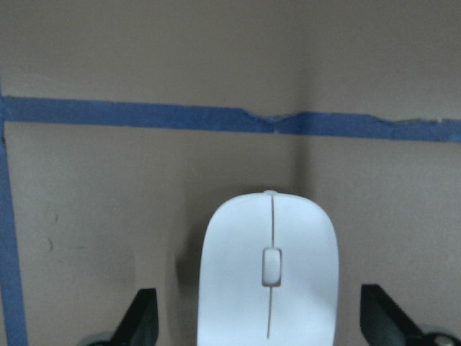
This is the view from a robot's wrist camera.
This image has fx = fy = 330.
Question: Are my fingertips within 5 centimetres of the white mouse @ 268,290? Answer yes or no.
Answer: Yes.

